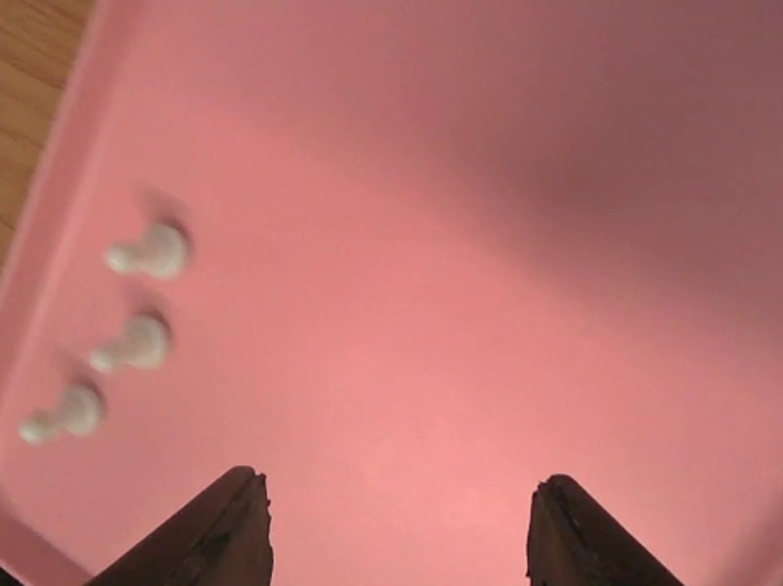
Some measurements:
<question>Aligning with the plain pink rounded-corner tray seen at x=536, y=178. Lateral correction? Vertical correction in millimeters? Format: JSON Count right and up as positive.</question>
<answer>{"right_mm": 31, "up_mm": 27}</answer>
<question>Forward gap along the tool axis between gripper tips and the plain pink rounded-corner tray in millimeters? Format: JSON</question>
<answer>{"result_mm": 81}</answer>
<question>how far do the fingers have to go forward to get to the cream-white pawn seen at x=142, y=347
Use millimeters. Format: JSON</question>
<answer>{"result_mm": 89}</answer>
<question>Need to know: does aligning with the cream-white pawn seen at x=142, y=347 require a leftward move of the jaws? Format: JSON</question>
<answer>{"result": true}</answer>
